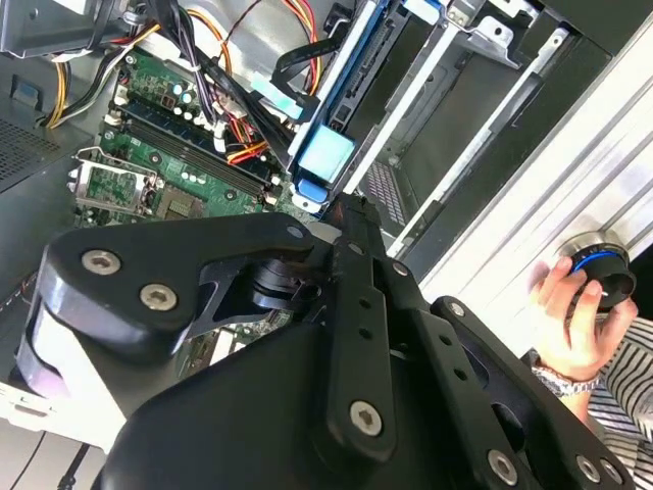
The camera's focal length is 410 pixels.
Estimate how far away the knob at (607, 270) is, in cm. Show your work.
Physical size ~ 7.5 cm
Opposite edges: (579, 236), (629, 296)
Size in pixels = sqrt((629 - 579)**2 + (296 - 236)**2) = 78 px
Depth = focal length * physical size / size in pixels = 410 * 7.5 / 78 = 39.4 cm
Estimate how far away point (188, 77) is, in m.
0.339
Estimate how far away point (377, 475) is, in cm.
6.2
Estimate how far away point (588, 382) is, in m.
0.454
